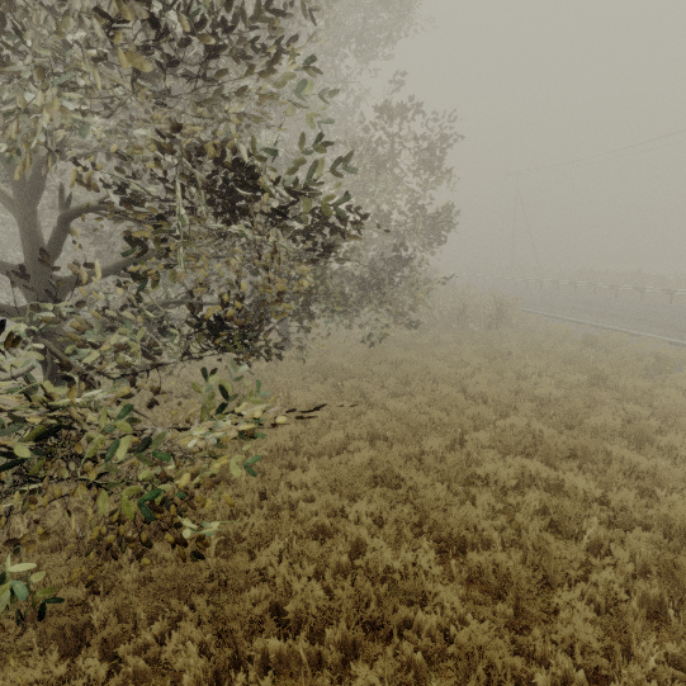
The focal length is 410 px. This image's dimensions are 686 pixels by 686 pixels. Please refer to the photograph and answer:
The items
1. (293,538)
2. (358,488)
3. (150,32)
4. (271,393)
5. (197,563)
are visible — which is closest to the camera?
(150,32)

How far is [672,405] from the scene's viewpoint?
8693 millimetres

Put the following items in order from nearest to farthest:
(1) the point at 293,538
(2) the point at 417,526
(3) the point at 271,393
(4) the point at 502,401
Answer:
(1) the point at 293,538
(2) the point at 417,526
(4) the point at 502,401
(3) the point at 271,393

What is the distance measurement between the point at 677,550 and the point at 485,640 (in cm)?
343

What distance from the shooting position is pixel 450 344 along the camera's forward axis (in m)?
16.6

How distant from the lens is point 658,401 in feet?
30.1

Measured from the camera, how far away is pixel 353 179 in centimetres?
1345

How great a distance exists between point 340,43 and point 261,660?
16284 mm

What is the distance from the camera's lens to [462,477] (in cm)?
756

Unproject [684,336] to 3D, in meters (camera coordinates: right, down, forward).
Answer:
(12.98, -0.22, 15.53)

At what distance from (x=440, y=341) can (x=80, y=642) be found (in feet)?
50.3

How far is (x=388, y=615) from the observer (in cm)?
468

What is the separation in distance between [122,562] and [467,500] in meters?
5.09

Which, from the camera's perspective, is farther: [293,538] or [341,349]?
[341,349]

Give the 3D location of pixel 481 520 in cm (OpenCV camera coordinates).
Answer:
(194, 250, 564)

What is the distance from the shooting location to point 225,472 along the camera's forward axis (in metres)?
7.88

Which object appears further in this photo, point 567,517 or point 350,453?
point 350,453

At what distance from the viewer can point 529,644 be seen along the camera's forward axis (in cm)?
417

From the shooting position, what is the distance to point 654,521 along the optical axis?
18.3ft

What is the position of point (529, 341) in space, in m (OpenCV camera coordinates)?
(7.58, -0.03, 16.56)

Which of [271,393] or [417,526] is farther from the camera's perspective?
[271,393]

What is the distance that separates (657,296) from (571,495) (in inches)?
1036

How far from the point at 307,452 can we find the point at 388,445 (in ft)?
5.71
